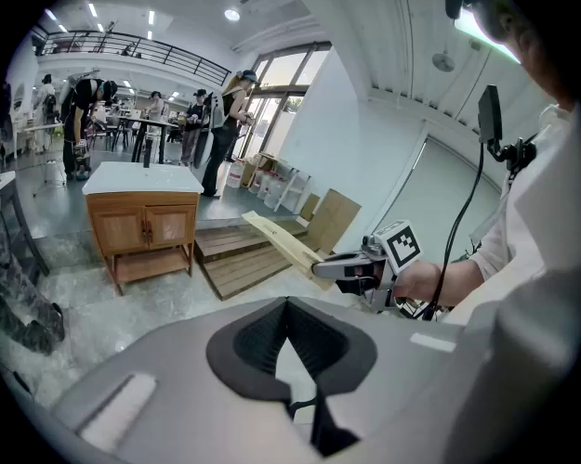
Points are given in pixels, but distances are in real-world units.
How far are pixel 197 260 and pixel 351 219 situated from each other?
2.150 meters

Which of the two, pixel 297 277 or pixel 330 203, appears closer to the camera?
pixel 297 277

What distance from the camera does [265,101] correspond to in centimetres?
327.9

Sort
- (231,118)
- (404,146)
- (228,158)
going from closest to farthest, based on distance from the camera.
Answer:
(231,118) < (404,146) < (228,158)

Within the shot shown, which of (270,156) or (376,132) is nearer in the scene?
(376,132)

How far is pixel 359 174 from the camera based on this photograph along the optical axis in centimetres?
201.0

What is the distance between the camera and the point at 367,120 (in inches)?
69.22

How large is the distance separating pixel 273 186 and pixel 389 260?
7.392 feet

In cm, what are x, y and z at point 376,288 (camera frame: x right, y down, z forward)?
(15.4, 10.0, 21.7)

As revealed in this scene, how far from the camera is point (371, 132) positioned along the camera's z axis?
5.833 feet

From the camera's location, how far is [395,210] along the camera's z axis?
5.911ft

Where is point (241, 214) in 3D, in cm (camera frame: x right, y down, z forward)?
(-60.6, -21.2, 166.1)

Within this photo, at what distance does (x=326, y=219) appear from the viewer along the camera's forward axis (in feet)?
7.781

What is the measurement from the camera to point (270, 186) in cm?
229.0

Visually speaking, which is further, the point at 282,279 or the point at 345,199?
the point at 345,199

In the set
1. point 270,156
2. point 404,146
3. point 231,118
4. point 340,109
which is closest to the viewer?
point 231,118

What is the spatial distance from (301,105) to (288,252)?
11.234ft

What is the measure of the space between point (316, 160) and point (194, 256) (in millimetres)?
2407

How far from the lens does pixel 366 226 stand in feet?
6.708

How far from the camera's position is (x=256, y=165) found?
8.354 feet

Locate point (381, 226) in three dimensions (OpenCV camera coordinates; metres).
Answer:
(1.399, -0.077, 1.937)

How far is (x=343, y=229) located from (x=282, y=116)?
11.018ft

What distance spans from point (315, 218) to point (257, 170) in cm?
145.3
